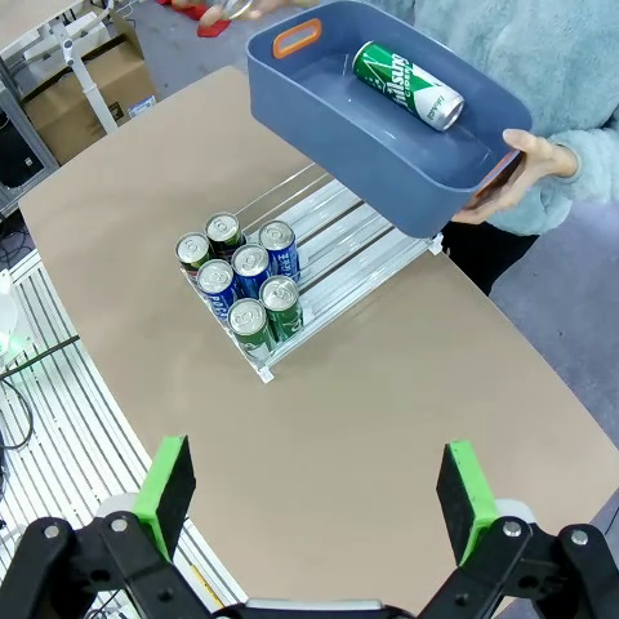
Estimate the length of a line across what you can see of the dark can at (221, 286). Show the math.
True size: about 4.6 cm
Edges: (206, 296), (235, 279)
Size in pixels = sqrt((235 - 206)^2 + (296 - 279)^2) = 34 px
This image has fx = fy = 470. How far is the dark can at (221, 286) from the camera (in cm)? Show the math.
Depth = focal length * true size / size in pixels = 470 * 4.6 / 34 = 63.6 cm
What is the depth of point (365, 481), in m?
0.653
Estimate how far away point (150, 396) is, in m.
0.715
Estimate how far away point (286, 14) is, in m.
2.345
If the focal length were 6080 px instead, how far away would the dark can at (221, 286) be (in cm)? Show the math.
Depth = focal length * true size / size in pixels = 6080 * 4.6 / 34 = 822.6 cm
